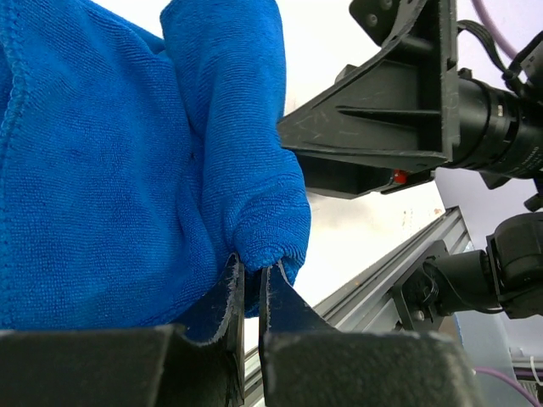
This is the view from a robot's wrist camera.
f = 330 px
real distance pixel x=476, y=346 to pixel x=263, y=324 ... 20 inches.
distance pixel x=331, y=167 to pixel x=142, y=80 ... 5 inches.
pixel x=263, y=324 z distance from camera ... 3 inches.
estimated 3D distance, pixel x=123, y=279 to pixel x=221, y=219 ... 2 inches.
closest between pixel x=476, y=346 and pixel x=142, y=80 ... Pixel x=142, y=80.
